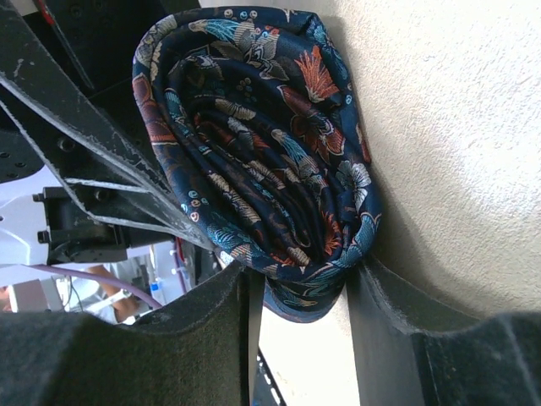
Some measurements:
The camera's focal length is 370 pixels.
Nearer to camera: pixel column 308, row 22, or pixel column 461, row 18?
=> The closer one is pixel column 461, row 18.
Tell me whether pixel column 519, row 194 is closer to the camera than pixel column 174, row 19. Write 1 for yes and 0 for no.
=> 1
How long would a straight line from pixel column 259, row 213 to pixel column 519, row 194 be?
=> Around 7.7 cm.
Work out how far pixel column 224, row 120 is from the camera's viewpoint.
=> About 14.0 cm from the camera.
